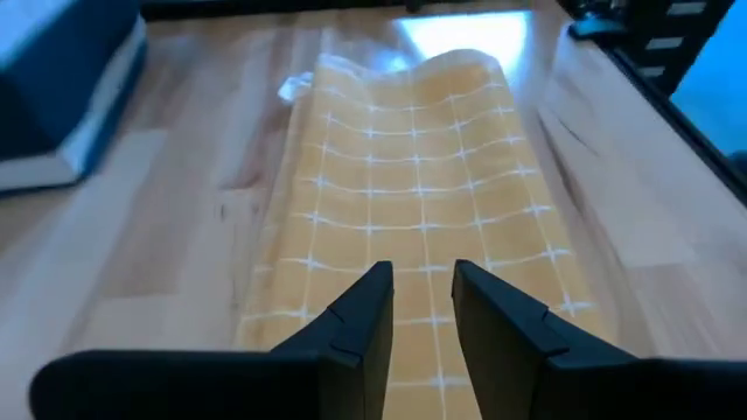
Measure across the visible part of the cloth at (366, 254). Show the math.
Real size ≈ 20.8 cm
Opposite edges: (246, 303), (544, 184)
Size in pixels = √((544 − 246)² + (303 − 184)²) = 321 px
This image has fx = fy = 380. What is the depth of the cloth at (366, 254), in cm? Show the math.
Depth = focal length × real size / size in pixels = 380 × 20.8 / 321 = 24.6 cm
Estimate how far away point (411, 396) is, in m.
0.180
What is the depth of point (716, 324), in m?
0.195
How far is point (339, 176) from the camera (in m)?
0.275
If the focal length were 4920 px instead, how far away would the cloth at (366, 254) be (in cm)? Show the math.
Depth = focal length × real size / size in pixels = 4920 × 20.8 / 321 = 318.8 cm
